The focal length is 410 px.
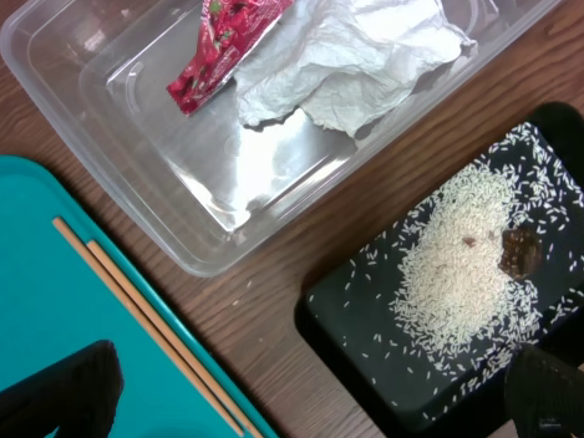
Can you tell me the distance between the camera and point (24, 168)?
0.329 metres

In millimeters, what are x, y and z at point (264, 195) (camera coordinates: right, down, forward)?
(-22, -19, 339)

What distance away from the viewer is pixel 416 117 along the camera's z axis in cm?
30.8

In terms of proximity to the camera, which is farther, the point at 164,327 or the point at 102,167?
the point at 164,327

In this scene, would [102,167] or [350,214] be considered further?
[350,214]

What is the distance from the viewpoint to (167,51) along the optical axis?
32.4 cm

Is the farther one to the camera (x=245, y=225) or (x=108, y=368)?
(x=245, y=225)

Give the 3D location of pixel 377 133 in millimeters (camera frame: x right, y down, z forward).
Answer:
(69, -68, 321)

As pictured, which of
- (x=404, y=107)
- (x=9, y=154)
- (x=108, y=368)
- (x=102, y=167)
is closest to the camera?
(x=108, y=368)

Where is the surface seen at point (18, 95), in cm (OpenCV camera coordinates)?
(-22.1, -10.0, 33.4)

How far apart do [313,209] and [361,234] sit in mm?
47

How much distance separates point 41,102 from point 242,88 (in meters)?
0.130

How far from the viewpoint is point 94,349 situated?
0.088 m

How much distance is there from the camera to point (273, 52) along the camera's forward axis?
0.307 metres

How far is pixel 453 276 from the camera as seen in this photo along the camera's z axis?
34.0cm

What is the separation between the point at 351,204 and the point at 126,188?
0.178 m

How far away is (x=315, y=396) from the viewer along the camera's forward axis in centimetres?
35.5

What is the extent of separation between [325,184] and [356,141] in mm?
46

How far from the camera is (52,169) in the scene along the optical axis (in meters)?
0.338

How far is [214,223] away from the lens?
1.123 ft

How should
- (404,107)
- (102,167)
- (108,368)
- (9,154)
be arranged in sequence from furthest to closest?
1. (9,154)
2. (404,107)
3. (102,167)
4. (108,368)

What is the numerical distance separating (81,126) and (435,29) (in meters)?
0.247

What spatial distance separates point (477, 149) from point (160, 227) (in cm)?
26.2
